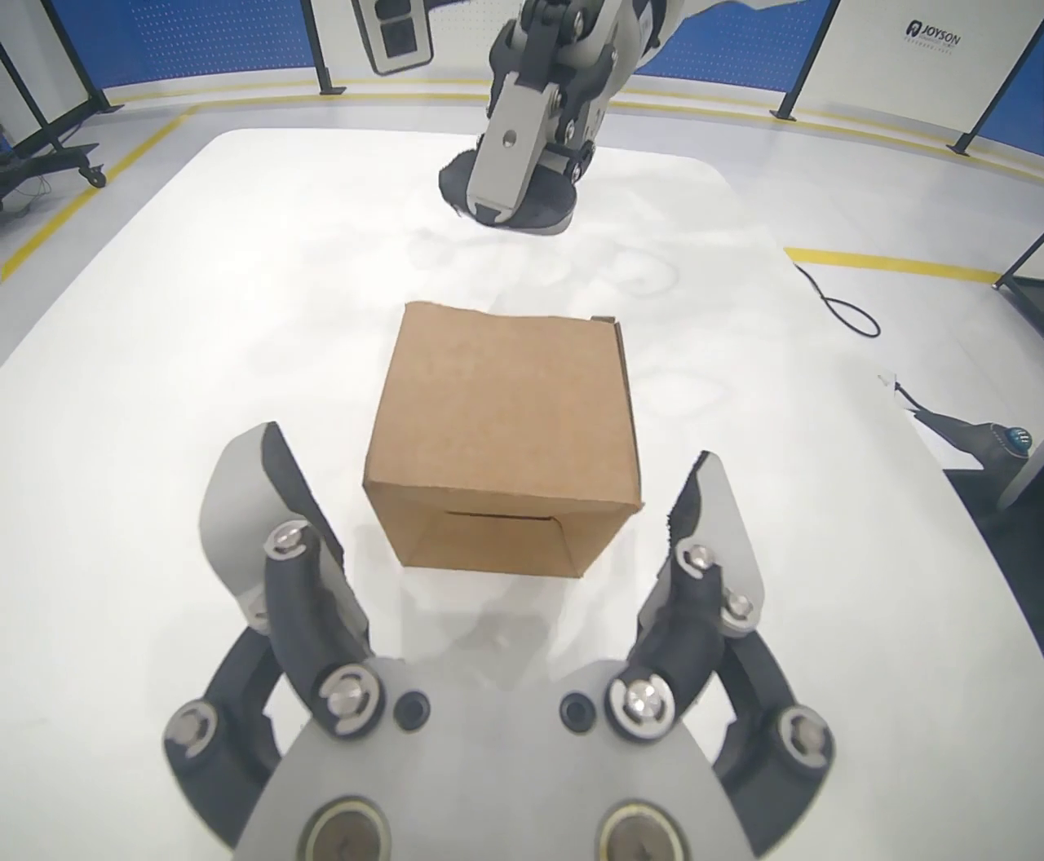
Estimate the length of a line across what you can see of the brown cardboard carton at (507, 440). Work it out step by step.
True size ≈ 7.5 cm
Edge pixels: (373, 431), (635, 450)
Size in pixels = √((635 − 373)² + (450 − 431)²) = 263 px
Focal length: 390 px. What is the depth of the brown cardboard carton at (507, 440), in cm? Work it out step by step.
Distance from the camera = focal length × true size ÷ size in pixels = 390 × 7.5 ÷ 263 = 11.1 cm
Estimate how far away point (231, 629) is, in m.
0.151
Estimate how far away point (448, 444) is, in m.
0.110
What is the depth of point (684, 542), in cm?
9.1
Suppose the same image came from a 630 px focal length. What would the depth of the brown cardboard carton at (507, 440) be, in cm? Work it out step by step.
Distance from the camera = focal length × true size ÷ size in pixels = 630 × 7.5 ÷ 263 = 18.0 cm
